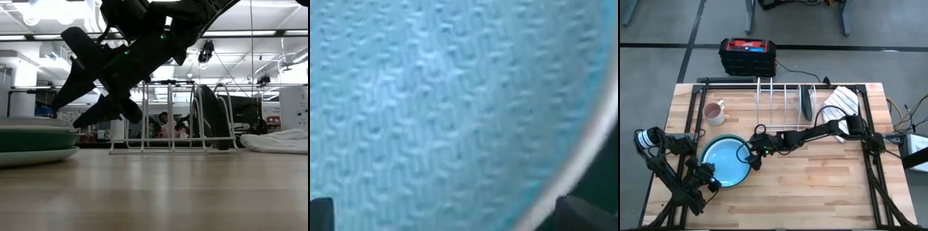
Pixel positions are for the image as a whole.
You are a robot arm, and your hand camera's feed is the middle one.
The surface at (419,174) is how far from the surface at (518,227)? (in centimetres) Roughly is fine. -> 5 cm
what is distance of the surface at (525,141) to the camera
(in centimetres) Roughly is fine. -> 14 cm
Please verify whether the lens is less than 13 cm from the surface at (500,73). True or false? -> False
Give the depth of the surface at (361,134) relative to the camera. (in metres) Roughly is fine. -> 0.18 m
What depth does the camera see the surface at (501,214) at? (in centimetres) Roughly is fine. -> 13 cm
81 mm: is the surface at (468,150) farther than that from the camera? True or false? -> True
